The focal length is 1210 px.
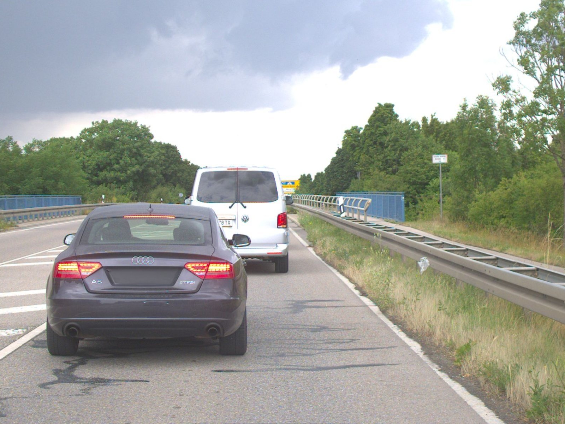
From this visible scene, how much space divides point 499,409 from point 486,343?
2289 millimetres

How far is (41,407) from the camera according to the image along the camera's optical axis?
8554 millimetres

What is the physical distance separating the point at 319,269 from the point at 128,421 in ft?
51.0

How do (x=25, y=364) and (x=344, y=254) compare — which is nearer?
(x=25, y=364)

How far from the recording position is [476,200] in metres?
43.3

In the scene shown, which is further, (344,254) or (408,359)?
(344,254)

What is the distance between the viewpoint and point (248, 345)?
428 inches

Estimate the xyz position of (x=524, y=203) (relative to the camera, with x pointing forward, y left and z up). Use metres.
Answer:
(36.29, -7.24, 0.25)

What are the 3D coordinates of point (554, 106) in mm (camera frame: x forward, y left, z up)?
(28322, -6353, 2441)

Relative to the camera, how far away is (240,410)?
8.48m

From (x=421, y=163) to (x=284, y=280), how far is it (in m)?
60.0

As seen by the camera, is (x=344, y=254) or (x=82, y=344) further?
(x=344, y=254)

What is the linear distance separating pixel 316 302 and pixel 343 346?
15.2 feet

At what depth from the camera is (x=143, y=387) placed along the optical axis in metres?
9.40

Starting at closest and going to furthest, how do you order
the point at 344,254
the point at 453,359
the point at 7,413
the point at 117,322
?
the point at 7,413 → the point at 117,322 → the point at 453,359 → the point at 344,254

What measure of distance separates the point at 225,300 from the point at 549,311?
8.94ft

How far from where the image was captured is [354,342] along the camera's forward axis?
1228 cm

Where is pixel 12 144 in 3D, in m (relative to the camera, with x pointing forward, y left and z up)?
(78.31, 17.50, 4.33)

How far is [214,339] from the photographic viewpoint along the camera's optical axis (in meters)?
10.4

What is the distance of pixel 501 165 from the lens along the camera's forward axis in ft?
140

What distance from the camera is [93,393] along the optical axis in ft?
30.3

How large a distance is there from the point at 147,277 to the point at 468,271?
5.18 metres

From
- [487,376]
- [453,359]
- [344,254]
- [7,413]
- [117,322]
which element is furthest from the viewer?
[344,254]
